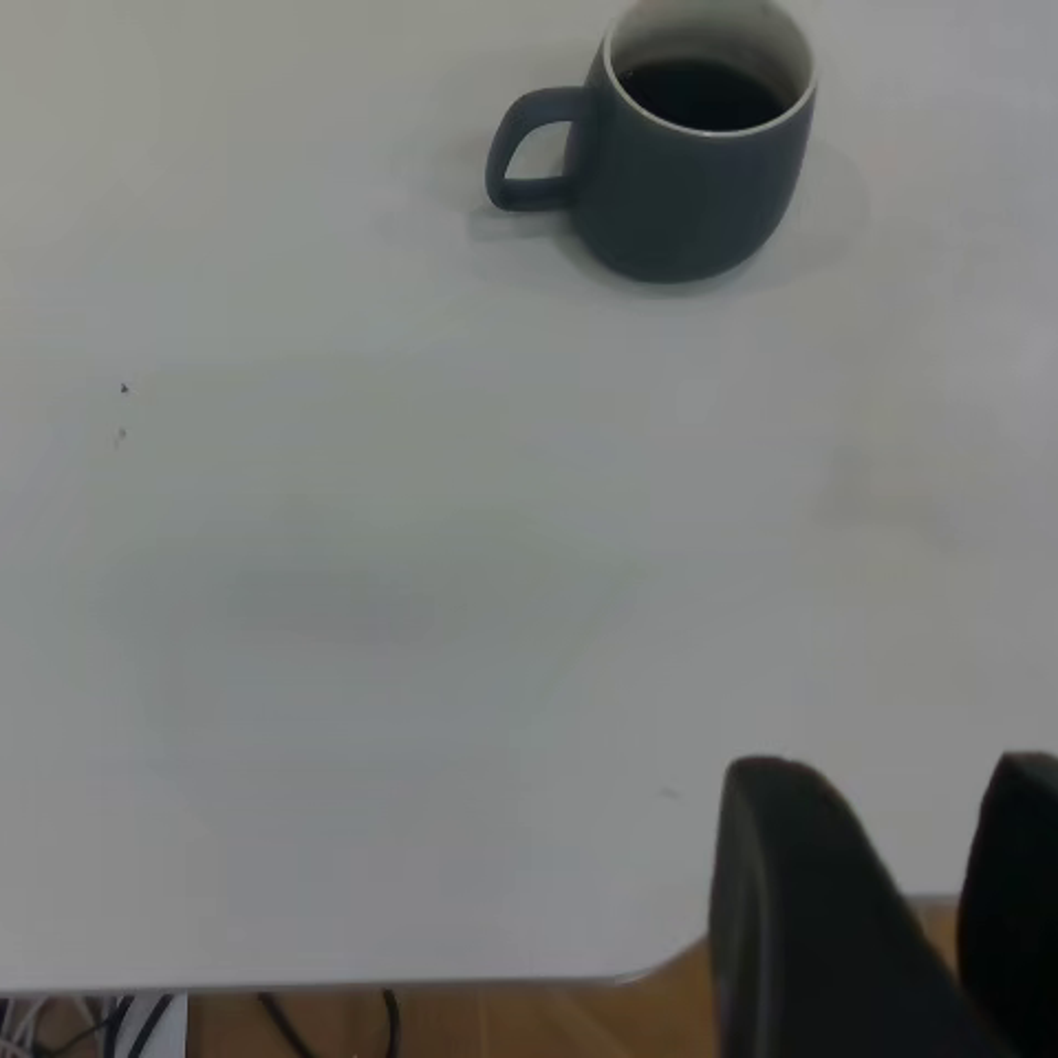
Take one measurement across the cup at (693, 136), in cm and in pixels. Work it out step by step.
Actual span ≈ 9.5 cm
Edges: (587, 79), (792, 190)
Span in pixels = sqrt((792 - 587)^2 + (190 - 79)^2) = 233 px
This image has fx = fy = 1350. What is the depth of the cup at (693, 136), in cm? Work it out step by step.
Distance from the camera = focal length * actual span / span in pixels = 1350 * 9.5 / 233 = 55.0 cm
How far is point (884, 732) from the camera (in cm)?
48.7
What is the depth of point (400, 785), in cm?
47.9
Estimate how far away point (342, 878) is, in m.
0.465
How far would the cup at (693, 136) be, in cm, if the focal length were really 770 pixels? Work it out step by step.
Distance from the camera = focal length * actual span / span in pixels = 770 * 9.5 / 233 = 31.4 cm
